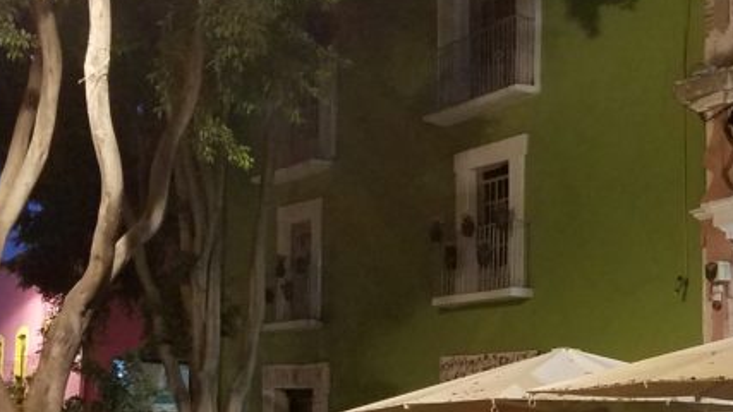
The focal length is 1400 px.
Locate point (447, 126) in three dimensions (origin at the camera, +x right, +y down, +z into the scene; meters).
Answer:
(1.09, -1.07, 18.95)

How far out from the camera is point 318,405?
69.2 ft

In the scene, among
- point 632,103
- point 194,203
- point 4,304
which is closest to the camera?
point 632,103

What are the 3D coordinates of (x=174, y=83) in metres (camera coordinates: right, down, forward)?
(-1.83, -1.17, 13.94)

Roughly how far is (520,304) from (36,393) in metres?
7.55

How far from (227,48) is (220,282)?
21.3 ft

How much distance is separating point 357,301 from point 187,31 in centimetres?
762

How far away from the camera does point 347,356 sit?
68.1ft

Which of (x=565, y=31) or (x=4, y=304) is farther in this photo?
(x=4, y=304)

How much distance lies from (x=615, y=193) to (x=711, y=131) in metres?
1.69

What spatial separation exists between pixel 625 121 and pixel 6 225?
284 inches

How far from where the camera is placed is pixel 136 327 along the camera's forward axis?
31.5 meters

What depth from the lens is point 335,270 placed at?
21321 mm

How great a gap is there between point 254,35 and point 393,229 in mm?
7110

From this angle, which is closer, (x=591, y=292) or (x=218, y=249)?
(x=591, y=292)

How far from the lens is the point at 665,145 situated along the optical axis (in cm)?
1527

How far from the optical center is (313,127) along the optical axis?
2184 centimetres

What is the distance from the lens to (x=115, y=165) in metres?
11.6

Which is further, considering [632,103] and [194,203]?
[194,203]

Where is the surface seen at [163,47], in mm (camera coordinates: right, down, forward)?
(-1929, -1517, 13964)

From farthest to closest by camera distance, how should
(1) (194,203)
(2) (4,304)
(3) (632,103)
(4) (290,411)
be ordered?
(2) (4,304), (4) (290,411), (1) (194,203), (3) (632,103)

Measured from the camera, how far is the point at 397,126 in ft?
66.1

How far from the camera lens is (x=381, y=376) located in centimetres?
2001
